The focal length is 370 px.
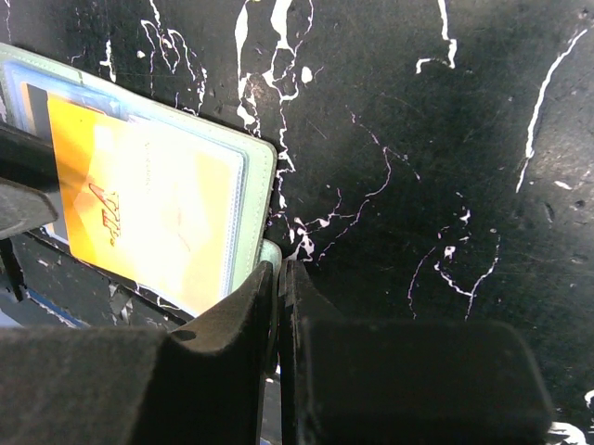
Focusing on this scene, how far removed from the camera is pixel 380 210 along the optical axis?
0.12 m

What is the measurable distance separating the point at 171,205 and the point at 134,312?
119mm

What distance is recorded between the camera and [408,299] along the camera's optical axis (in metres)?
0.13

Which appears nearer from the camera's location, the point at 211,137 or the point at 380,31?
the point at 380,31

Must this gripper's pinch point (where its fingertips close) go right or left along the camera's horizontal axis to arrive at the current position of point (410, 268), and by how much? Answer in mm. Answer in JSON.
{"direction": "right", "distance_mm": 48}

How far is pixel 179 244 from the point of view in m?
0.16

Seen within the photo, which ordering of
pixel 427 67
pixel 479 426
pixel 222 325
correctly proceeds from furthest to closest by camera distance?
1. pixel 427 67
2. pixel 222 325
3. pixel 479 426

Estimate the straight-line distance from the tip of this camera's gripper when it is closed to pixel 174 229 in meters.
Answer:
0.05

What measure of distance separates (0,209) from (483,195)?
17.1 centimetres

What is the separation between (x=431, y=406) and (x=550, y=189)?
0.09 meters

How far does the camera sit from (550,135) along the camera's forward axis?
9.3 cm

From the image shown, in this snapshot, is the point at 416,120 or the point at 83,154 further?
the point at 83,154

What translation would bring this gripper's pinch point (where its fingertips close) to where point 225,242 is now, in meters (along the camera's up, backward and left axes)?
(0.010, -0.003, 0.022)

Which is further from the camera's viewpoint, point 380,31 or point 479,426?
point 380,31

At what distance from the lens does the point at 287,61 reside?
0.12m

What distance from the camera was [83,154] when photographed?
0.17 m

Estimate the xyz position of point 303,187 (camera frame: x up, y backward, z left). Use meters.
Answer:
(0.014, -0.134, -0.002)

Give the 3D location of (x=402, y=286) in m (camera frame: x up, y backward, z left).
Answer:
(-0.022, -0.132, -0.038)

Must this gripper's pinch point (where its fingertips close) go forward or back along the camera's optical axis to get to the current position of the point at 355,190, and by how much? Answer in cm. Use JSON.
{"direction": "back", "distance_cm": 2.5}

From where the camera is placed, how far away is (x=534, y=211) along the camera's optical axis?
0.10 metres

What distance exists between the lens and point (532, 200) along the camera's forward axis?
101 mm

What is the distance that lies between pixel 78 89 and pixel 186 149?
6.2cm

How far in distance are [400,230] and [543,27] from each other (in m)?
0.07

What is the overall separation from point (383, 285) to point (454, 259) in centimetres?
2.8

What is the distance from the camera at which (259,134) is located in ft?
0.44

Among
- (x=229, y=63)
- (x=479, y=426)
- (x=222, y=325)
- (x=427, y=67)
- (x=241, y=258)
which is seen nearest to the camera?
(x=479, y=426)

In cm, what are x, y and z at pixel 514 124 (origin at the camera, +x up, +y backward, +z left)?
(2.7, -9.5, -5.7)
